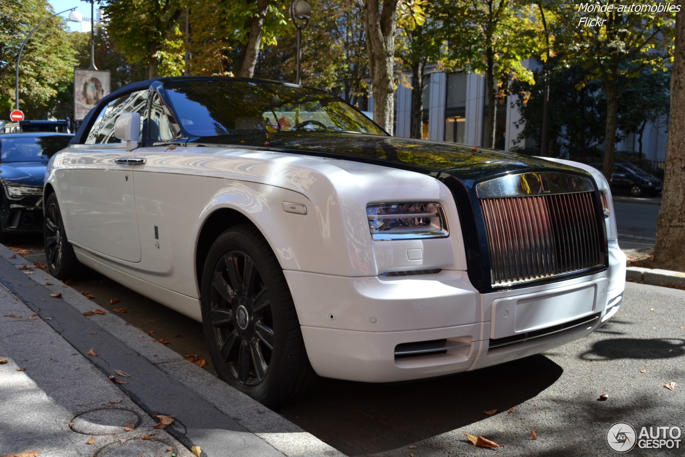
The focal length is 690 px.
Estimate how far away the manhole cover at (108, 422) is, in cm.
286.7
